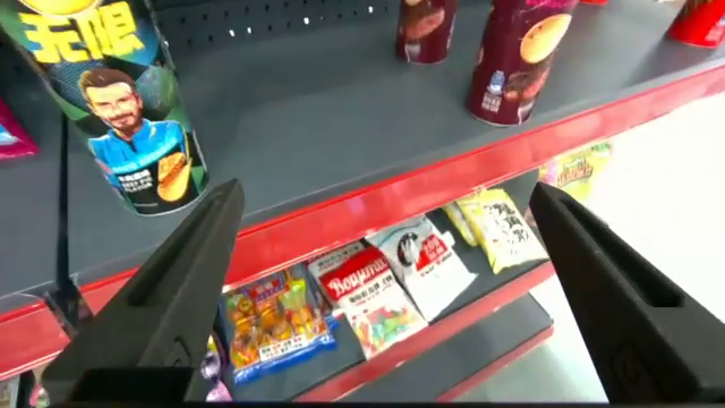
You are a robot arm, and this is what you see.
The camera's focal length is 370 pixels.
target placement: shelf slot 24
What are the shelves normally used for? Displaying and storing goods
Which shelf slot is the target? Slot 24
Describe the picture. A gripper reaches toward dark store shelves with red edges, holding snack packets and cylindrical chip cans.
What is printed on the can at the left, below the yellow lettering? A bearded man in blue
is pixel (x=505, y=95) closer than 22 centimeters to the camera Nope
